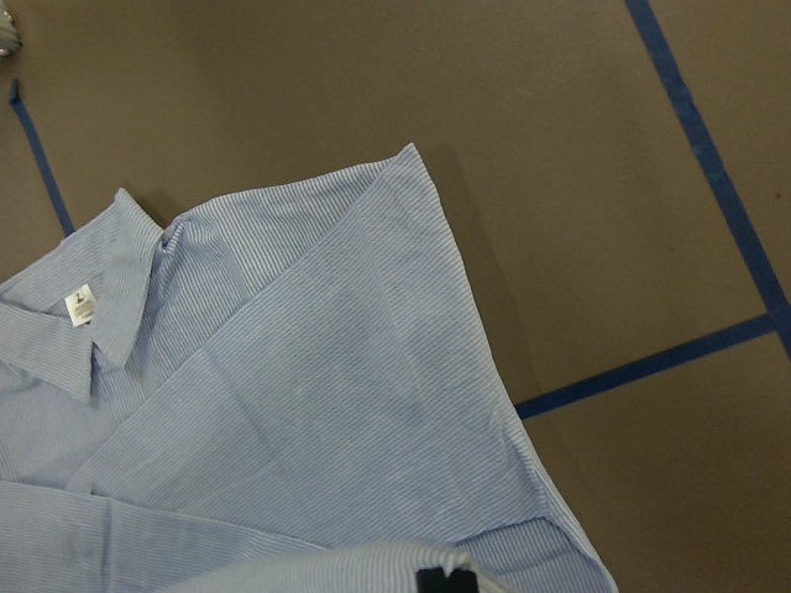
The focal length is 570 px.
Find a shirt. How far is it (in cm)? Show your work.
Position in the image: (278, 371)
Endpoints: (286, 534), (363, 163)
Apparent size = √((363 - 286)² + (534 - 163)²) = 379 px
Physical size ≈ 24.5 cm
Depth = focal length × physical size / apparent size = 570 × 24.5 / 379 = 36.8 cm
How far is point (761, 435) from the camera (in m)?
0.294
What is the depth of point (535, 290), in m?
0.323
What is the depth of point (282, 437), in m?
0.372
